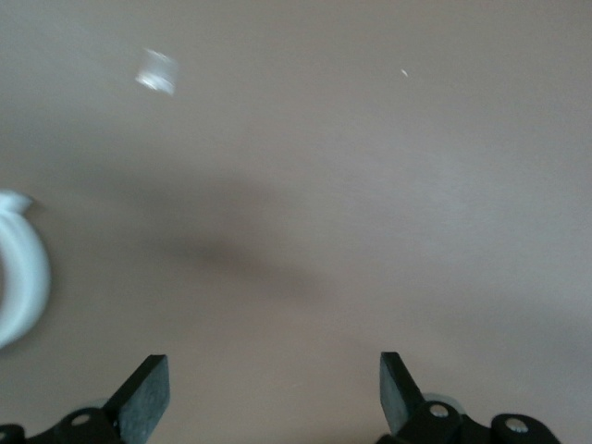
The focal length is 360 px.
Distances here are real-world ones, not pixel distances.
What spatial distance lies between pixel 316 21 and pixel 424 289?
0.260 meters

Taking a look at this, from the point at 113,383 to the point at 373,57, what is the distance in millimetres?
392

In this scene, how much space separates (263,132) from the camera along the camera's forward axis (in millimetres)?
319

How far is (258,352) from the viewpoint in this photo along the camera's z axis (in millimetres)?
347

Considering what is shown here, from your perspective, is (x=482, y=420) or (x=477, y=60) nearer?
(x=477, y=60)

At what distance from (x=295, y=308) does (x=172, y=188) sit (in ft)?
0.523

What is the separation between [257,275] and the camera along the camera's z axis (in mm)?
336

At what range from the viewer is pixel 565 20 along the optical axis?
308 mm

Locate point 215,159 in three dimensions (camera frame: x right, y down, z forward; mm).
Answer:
(-74, -60, 322)

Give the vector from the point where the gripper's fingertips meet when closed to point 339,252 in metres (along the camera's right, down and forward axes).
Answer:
(0.048, -0.038, 0.170)

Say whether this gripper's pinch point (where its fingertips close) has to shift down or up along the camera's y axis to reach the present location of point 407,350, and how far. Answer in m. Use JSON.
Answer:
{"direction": "down", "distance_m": 0.059}

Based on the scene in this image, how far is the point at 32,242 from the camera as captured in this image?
0.326 metres

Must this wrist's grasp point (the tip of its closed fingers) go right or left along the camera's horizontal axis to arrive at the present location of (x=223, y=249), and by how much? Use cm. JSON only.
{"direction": "left", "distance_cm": 6.0}

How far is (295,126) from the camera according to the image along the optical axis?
318 millimetres

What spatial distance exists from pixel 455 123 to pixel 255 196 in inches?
7.52

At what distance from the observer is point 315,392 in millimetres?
353

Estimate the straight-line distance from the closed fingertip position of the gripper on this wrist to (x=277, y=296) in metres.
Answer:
0.175

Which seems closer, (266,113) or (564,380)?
(266,113)

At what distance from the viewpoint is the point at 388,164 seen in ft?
1.062

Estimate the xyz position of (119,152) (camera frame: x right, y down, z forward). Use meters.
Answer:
(-0.161, -0.066, 0.320)

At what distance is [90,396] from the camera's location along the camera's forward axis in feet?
1.152

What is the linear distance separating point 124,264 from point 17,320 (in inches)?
4.31

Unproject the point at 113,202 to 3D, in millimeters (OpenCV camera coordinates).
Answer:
(-170, -22, 326)

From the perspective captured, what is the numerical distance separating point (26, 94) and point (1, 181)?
0.082 m
